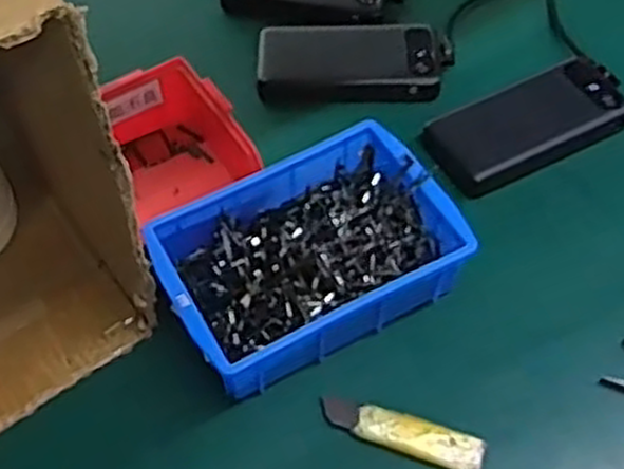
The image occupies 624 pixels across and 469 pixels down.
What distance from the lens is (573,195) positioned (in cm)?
69.6

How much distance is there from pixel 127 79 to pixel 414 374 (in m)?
0.33

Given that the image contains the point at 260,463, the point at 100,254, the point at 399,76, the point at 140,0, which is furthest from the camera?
the point at 140,0

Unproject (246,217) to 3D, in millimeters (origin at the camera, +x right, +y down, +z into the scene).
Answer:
(-51, -13, 648)

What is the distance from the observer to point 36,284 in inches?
25.67

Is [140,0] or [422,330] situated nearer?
[422,330]

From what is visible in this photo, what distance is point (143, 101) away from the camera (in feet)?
2.30

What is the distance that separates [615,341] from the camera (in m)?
0.64

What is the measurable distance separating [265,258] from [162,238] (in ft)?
0.25

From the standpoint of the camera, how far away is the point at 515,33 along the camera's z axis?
31.30 inches

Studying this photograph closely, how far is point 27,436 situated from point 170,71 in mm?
306

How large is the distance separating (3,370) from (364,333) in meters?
0.26

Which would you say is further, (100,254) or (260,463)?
(100,254)

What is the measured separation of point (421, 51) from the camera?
76.3cm

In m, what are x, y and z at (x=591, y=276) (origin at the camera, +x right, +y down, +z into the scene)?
(0.202, 0.029, 0.657)

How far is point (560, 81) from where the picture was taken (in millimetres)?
737

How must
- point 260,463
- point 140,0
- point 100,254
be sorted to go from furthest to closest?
point 140,0, point 100,254, point 260,463

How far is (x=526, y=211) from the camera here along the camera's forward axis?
0.69m

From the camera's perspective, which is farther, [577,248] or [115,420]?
[577,248]

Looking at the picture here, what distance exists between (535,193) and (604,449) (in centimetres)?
19.9

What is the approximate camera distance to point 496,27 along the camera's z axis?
31.46 inches

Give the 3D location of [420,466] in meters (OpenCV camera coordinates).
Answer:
(0.069, 0.151, 0.580)

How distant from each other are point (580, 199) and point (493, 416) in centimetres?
19.8
